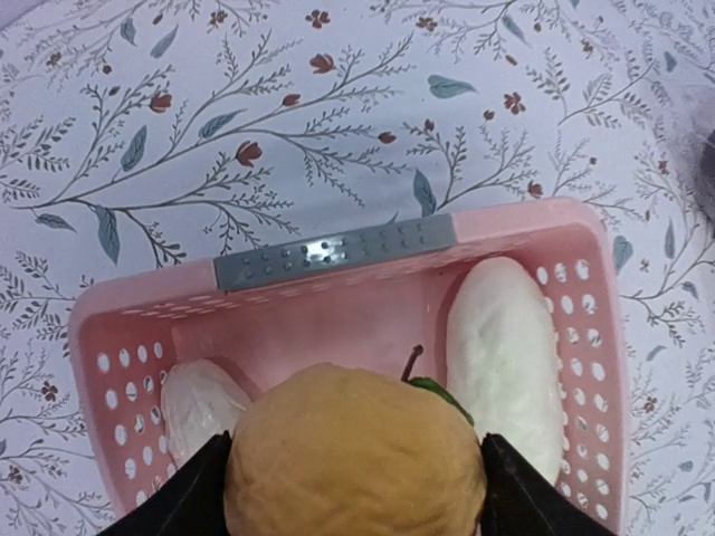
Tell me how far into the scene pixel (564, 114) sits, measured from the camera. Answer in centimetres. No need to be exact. Around 22 centimetres.
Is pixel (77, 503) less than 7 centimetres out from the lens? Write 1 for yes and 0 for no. 0
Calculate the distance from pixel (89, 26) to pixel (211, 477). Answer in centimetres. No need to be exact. Around 32 centimetres.
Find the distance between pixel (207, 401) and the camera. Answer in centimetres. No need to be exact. Around 14 centimetres.
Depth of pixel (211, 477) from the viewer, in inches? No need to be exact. Around 3 inches.
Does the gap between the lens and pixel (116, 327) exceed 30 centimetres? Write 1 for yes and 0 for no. 0
